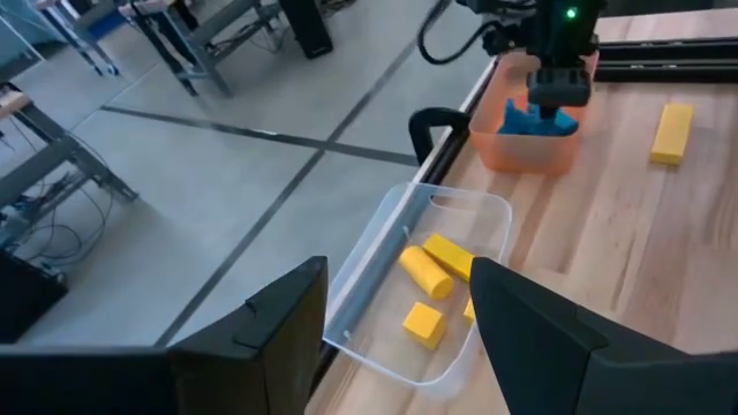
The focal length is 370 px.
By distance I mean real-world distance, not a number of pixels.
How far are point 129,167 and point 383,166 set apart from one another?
2.31 meters

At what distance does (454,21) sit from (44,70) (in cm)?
552.8

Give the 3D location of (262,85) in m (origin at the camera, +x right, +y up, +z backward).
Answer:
(-0.962, 1.103, -3.279)

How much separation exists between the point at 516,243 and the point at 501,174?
11.3cm

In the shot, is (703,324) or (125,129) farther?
(125,129)

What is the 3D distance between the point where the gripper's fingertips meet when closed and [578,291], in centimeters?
32.1

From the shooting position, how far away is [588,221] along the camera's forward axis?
40.4cm

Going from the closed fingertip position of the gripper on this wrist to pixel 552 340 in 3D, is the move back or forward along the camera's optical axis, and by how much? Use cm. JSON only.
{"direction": "back", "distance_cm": 4.1}

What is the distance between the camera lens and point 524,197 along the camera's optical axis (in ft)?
1.49

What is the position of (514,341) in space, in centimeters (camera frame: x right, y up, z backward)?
(3.1, -2.9, -8.1)

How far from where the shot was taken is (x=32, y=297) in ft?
6.82

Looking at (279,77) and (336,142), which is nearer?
(336,142)

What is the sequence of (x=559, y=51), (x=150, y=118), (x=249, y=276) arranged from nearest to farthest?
1. (x=559, y=51)
2. (x=249, y=276)
3. (x=150, y=118)

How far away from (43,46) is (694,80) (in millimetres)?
6760

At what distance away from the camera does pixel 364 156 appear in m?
2.11

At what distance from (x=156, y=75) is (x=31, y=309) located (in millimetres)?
3177

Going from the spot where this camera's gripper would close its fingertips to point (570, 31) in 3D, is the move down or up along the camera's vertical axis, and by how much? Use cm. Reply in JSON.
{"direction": "up", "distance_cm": 18.7}

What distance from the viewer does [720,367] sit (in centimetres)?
4.0

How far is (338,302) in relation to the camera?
40.1cm

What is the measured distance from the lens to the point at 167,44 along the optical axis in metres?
3.44

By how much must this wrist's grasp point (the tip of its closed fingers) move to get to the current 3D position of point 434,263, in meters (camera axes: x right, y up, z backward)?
(0.057, -0.037, -0.294)

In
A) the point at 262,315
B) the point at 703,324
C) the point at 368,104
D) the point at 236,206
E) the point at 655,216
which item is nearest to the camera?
the point at 262,315

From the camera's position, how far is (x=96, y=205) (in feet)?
9.15

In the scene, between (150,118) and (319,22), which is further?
(150,118)

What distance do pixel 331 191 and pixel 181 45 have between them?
2.21 metres

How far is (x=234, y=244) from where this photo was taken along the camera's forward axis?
2007mm

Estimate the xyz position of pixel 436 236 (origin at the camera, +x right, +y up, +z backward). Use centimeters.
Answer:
(7.6, -3.0, -44.0)
